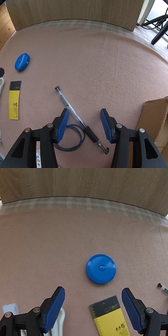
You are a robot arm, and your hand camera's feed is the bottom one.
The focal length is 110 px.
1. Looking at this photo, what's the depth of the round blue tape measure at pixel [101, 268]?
0.190 metres.
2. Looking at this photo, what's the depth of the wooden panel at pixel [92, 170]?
0.225 metres.
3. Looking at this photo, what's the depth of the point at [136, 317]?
0.061 metres.
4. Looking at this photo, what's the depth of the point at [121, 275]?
0.198 metres.
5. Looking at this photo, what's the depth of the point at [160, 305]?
0.177 metres.
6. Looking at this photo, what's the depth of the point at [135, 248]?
0.228 metres.
